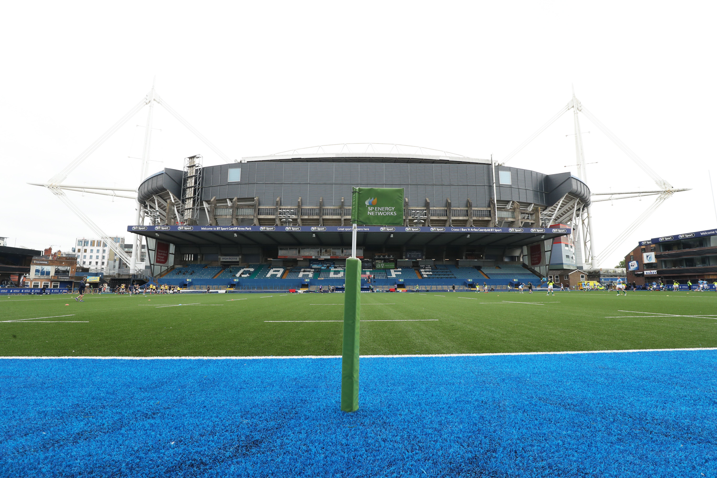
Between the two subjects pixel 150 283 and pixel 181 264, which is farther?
pixel 181 264

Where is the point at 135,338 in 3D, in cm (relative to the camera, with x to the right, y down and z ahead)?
(-413, 185, 574)

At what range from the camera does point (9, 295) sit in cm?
2970

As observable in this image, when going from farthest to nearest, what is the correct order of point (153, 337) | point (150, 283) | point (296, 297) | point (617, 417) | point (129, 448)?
1. point (150, 283)
2. point (296, 297)
3. point (153, 337)
4. point (617, 417)
5. point (129, 448)

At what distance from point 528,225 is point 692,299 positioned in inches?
1378

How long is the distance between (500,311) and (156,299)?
2114cm

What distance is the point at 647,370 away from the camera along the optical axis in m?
3.56

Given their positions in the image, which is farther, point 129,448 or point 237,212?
point 237,212

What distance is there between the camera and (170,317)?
9414 millimetres

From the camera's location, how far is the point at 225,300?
768 inches

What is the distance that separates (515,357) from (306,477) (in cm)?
353

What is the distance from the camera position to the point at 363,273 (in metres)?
42.8

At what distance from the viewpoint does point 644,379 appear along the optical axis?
10.7 ft

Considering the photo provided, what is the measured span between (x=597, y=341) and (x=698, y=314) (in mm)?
6987

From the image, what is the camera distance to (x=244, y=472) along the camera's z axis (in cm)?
171

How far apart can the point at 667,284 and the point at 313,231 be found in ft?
195

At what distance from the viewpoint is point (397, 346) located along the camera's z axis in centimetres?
512

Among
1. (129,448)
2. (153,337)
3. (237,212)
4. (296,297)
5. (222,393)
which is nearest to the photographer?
(129,448)

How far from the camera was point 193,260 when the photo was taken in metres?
49.8

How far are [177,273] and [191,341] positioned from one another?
149 ft

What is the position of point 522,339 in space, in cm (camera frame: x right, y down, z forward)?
(291, 180, 552)

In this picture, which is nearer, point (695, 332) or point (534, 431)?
point (534, 431)

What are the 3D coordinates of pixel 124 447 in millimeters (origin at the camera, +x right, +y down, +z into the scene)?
(-1484, 1322, 1962)
